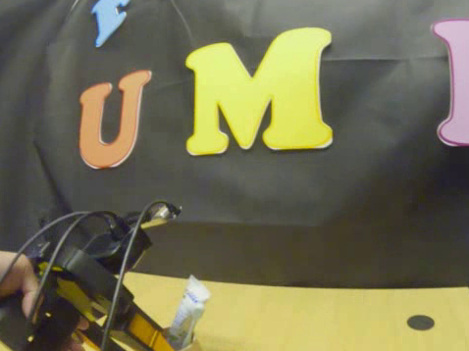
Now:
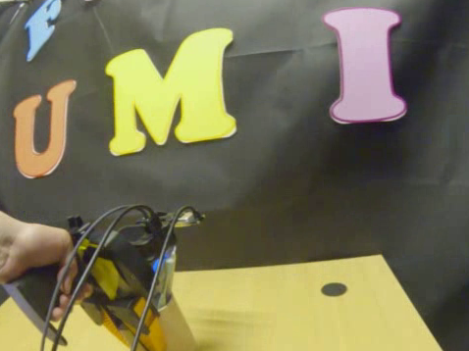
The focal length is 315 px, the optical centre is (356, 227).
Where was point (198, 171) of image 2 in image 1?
[287, 181]
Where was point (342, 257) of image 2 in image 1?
[429, 286]
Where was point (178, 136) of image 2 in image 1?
[266, 142]
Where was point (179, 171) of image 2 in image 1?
[265, 179]
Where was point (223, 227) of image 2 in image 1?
[309, 247]
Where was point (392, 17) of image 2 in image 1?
out of view
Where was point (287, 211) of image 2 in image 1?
[381, 234]
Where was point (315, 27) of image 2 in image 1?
[420, 37]
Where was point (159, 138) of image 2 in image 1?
[244, 142]
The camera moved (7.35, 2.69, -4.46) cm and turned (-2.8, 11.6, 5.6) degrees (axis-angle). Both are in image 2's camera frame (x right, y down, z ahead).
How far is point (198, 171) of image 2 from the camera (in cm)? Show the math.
Same point in image 1: (287, 181)
Lens distortion: too large to triangulate
Depth by eye ≈ 63.7 cm
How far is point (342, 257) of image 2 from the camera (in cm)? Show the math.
Same point in image 1: (429, 286)
Lens distortion: too large to triangulate
Depth by eye ≈ 75.5 cm
